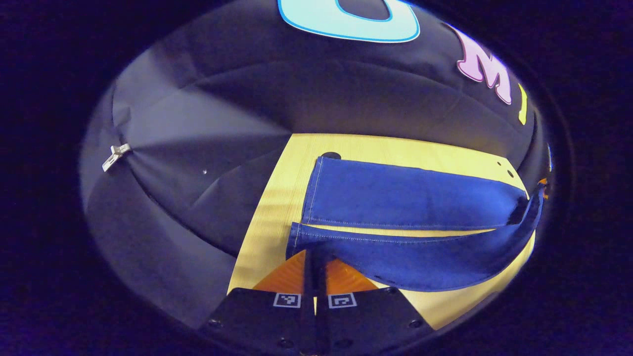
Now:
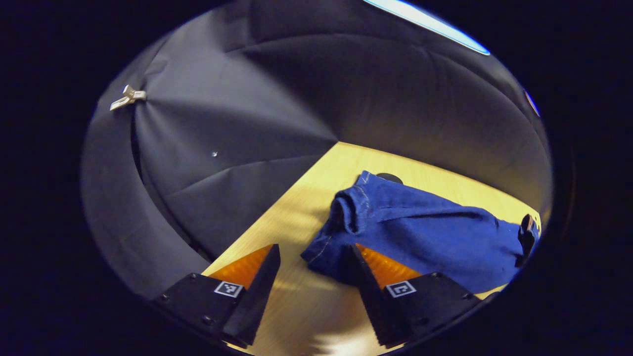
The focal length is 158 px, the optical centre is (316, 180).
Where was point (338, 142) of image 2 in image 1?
[292, 135]
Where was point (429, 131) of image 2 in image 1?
[355, 113]
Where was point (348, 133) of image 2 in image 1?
[297, 126]
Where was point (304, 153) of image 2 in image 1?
[269, 149]
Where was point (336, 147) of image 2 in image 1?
[291, 139]
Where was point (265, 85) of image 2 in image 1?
[223, 109]
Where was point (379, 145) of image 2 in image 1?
[322, 130]
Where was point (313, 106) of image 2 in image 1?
[264, 115]
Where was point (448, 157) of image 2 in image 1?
[379, 127]
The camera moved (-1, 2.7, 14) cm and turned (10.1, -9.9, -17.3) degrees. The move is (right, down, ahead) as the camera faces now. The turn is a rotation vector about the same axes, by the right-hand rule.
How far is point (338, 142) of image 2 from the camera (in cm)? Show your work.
Same point in image 1: (292, 135)
Lens distortion: too large to triangulate
Estimated depth ≈ 41.2 cm
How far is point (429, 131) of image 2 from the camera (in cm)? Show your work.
Same point in image 1: (355, 113)
Lens distortion: too large to triangulate
Estimated depth ≈ 25.6 cm
